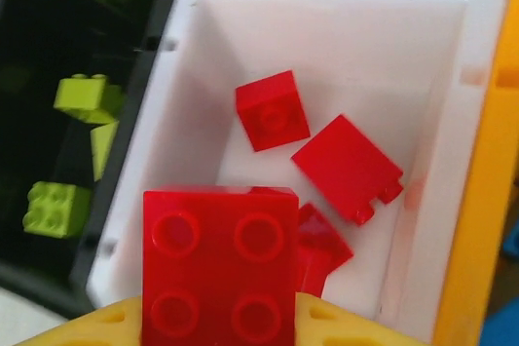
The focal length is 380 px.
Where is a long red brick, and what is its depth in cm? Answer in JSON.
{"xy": [220, 270], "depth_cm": 6.9}
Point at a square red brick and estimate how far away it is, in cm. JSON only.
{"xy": [270, 111], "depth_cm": 19.0}
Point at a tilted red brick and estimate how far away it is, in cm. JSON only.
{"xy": [349, 168], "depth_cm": 17.0}
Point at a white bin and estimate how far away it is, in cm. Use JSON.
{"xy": [449, 7], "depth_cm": 12.8}
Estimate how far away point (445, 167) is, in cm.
11.7
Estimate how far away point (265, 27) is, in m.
0.17
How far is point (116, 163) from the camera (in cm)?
16.1
